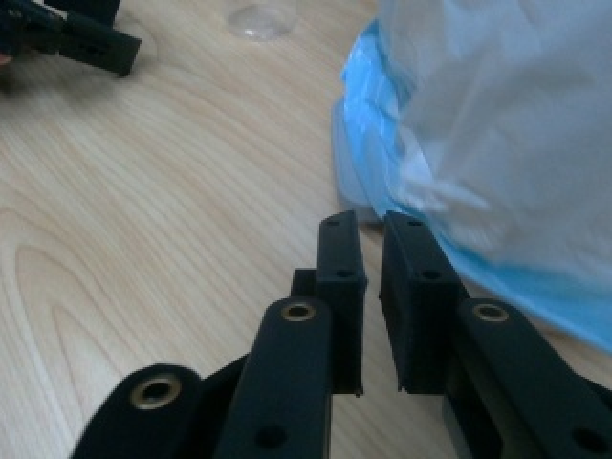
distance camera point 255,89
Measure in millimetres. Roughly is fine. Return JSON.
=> {"answer_mm": 250}
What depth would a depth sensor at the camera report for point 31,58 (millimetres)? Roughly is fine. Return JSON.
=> {"answer_mm": 280}
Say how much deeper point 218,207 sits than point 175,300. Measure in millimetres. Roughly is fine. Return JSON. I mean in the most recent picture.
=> {"answer_mm": 26}
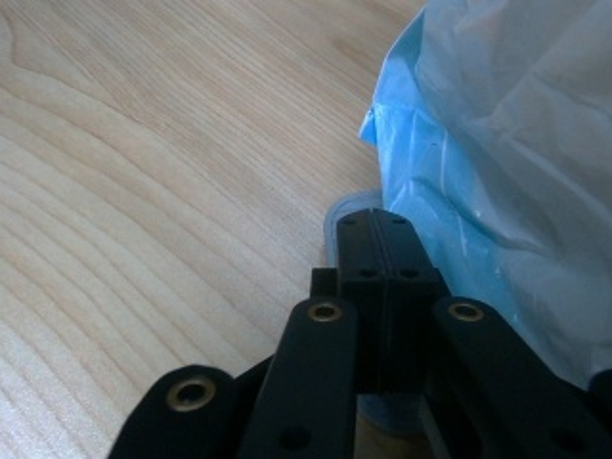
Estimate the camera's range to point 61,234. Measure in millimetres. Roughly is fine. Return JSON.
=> {"answer_mm": 126}
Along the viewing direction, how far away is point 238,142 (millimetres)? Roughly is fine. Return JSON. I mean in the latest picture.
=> {"answer_mm": 150}
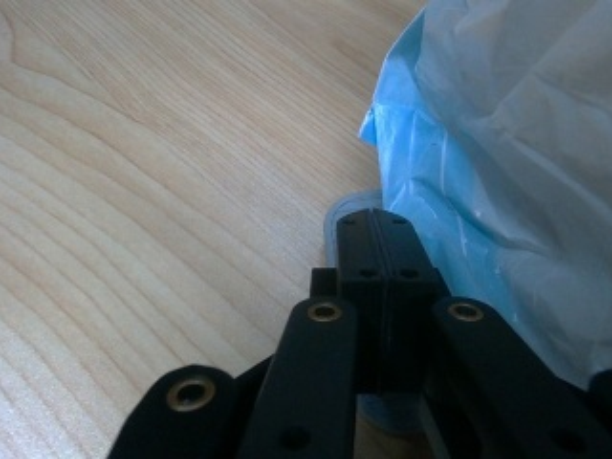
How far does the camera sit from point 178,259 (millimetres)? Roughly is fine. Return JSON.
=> {"answer_mm": 125}
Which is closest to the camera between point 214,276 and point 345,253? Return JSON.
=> {"answer": "point 345,253"}
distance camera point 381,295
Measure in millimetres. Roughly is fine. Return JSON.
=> {"answer_mm": 75}
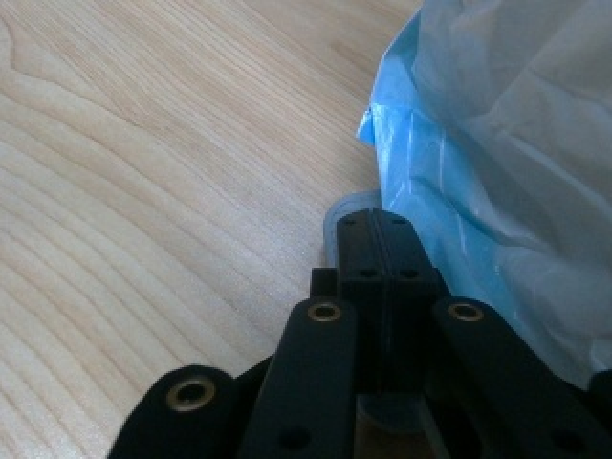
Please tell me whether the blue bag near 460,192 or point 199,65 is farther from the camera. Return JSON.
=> {"answer": "point 199,65"}
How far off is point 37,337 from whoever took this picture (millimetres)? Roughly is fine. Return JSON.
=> {"answer_mm": 110}
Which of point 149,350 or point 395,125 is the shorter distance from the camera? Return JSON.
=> {"answer": "point 395,125"}
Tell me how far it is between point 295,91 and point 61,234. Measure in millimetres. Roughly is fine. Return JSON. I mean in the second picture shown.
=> {"answer_mm": 98}
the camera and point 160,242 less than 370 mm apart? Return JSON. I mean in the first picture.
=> {"answer": true}
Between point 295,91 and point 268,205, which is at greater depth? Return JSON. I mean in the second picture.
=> {"answer": "point 295,91"}
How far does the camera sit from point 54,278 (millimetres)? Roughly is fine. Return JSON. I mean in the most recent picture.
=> {"answer_mm": 119}
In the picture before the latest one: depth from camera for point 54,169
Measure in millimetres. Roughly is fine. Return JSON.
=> {"answer_mm": 138}
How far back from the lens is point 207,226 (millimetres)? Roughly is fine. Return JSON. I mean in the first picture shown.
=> {"answer_mm": 195}
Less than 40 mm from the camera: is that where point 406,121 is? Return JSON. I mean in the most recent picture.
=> {"answer": false}
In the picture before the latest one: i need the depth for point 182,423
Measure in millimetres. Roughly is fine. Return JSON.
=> {"answer_mm": 52}
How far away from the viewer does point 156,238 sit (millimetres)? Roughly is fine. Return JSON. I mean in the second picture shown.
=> {"answer_mm": 128}
